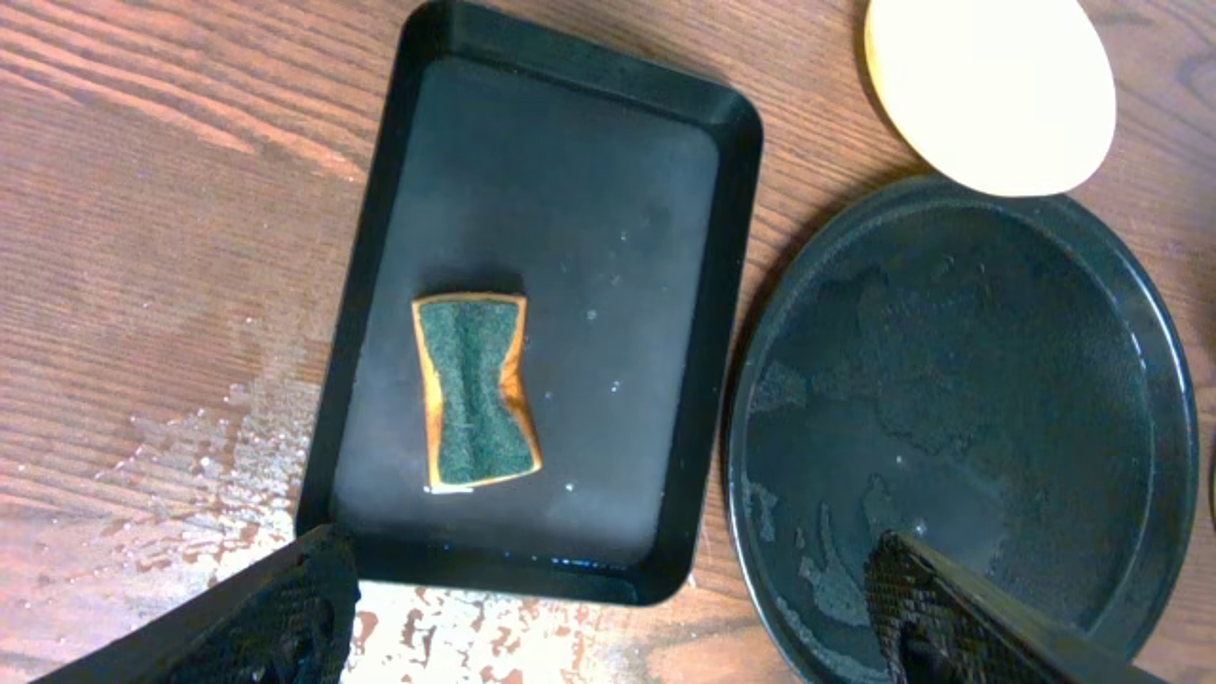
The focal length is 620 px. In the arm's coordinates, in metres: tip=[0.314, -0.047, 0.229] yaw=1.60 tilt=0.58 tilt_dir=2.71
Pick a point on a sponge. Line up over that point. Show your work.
Sponge: at (483, 453)
Spot straight below the gripper: (486, 437)
Error right in the image ≈ -0.001 m
Error up in the image ≈ -0.008 m
Image right, in the arm's axes = (cos(yaw), sin(yaw)) = (cos(1.60), sin(1.60)) = (-0.029, 1.000)
Image up, in the arm's axes = (-sin(yaw), cos(yaw)) = (-1.000, -0.029)
Move = error right × image right + error up × image up = -0.001 × (-0.029, 1.000) + (-0.008) × (-1.000, -0.029) = (0.008, -0.001) m
Goal = tip + move = (0.314, -0.047) + (0.008, -0.001) = (0.322, -0.048) m
Length of the move = √(0.008² + (-0.001)²) = 0.008 m
Lined up before moving (within 0.02 m)? 0.008 < 0.02, so yes
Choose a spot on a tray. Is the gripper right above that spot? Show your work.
Tray: at (567, 162)
Spot straight below the gripper: (486, 437)
Error right in the image ≈ 0.041 m
Error up in the image ≈ 0.146 m
Image right, in the arm's axes = (cos(yaw), sin(yaw)) = (cos(1.60), sin(1.60)) = (-0.029, 1.000)
Image up, in the arm's axes = (-sin(yaw), cos(yaw)) = (-1.000, -0.029)
Move = error right × image right + error up × image up = 0.041 × (-0.029, 1.000) + 0.146 × (-1.000, -0.029) = (-0.147, 0.037) m
Goal = tip + move = (0.314, -0.047) + (-0.147, 0.037) = (0.167, -0.010) m
Length of the move = √((-0.147)² + 0.037²) = 0.152 m
Lined up (within 0.02 m)? 0.152 ≥ 0.02, so no
